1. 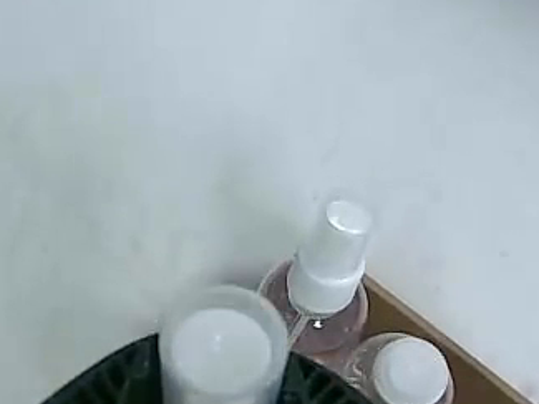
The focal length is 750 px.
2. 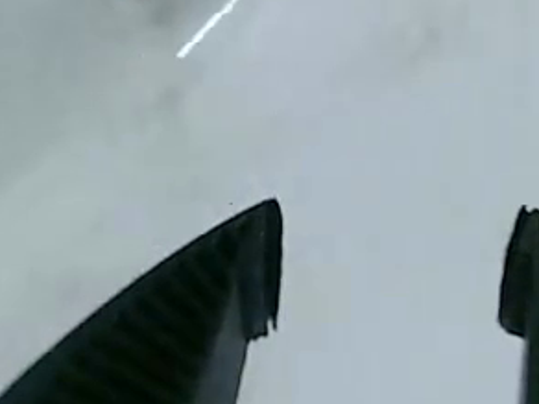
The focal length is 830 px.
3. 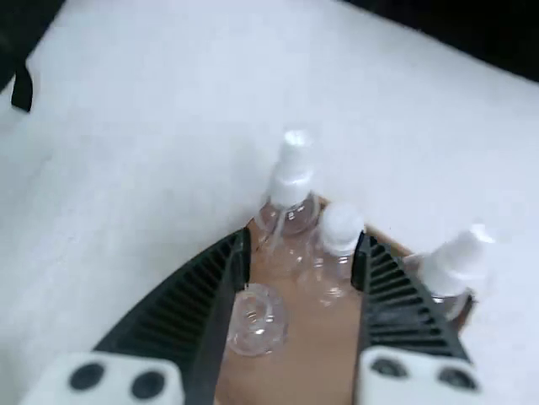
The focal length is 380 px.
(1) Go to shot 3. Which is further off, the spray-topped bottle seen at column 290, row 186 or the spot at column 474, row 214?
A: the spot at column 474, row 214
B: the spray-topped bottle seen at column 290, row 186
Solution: A
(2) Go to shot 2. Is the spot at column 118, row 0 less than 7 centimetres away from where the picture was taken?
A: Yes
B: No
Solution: B
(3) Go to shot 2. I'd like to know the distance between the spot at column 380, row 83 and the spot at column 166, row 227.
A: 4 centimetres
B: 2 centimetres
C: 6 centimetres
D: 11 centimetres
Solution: C
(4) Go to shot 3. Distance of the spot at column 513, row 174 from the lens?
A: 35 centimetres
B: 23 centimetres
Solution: A
